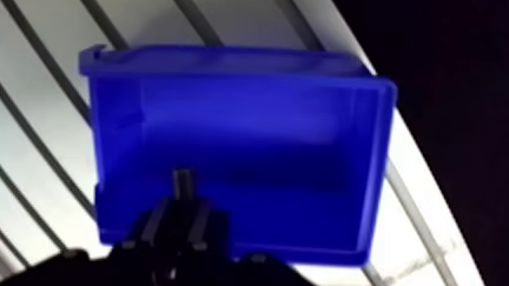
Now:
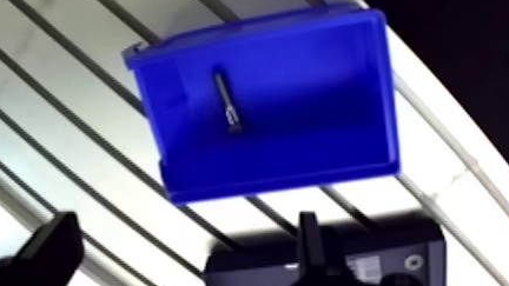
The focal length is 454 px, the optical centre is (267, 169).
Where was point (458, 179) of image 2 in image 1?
[419, 269]
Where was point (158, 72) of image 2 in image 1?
[116, 86]
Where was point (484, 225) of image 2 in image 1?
out of view
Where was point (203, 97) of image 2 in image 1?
[159, 123]
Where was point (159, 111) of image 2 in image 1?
[107, 128]
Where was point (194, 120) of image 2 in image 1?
[145, 147]
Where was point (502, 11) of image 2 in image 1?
[483, 81]
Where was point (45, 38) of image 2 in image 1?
[2, 12]
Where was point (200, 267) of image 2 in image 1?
out of view
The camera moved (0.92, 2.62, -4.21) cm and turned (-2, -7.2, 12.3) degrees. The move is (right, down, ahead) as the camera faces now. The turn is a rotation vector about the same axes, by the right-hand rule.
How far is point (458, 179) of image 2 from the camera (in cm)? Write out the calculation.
In image 1: (419, 269)
Lens distortion: too large to triangulate
Depth by eye ≈ 35.2 cm
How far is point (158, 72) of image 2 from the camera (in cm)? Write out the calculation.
In image 1: (116, 86)
Lens distortion: too large to triangulate
Depth by eye ≈ 30.7 cm
